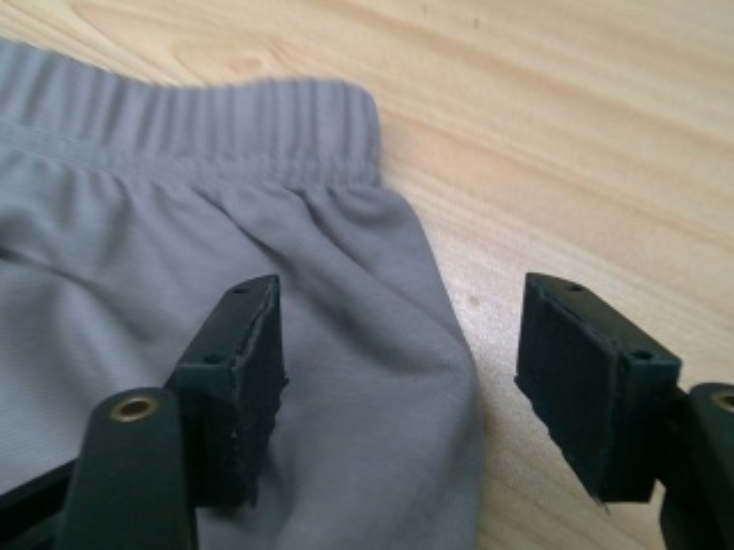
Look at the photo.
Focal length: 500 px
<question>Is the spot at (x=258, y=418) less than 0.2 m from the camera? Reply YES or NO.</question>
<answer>YES</answer>
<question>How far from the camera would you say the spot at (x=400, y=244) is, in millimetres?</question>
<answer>116 mm</answer>
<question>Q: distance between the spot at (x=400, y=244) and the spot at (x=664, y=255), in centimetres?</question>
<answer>7.9 cm</answer>
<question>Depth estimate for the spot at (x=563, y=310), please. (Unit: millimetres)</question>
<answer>83 mm</answer>
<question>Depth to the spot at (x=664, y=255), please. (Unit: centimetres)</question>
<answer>14.0 cm</answer>
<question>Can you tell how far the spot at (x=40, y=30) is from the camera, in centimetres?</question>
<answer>15.6 cm</answer>
